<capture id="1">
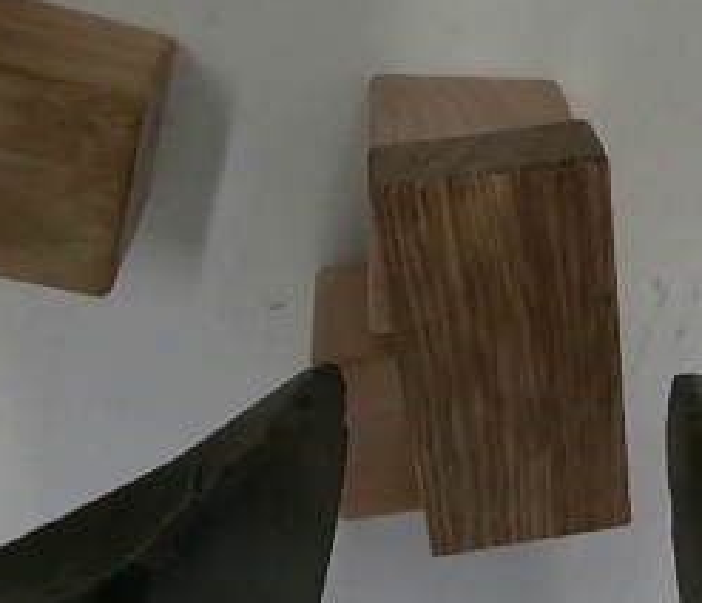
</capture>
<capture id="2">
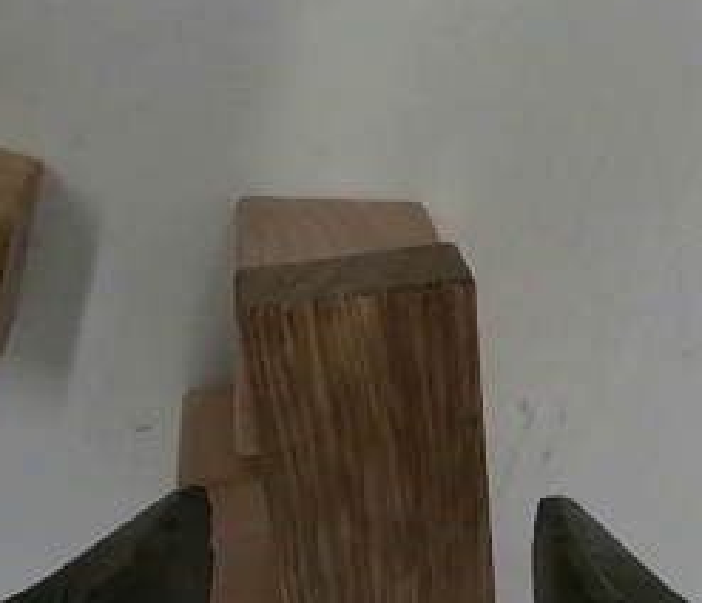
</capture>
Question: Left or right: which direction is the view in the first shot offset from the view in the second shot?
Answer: left

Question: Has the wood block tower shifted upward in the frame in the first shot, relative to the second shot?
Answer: yes

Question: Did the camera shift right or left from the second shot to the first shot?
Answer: left

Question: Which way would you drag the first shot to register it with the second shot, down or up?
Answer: down

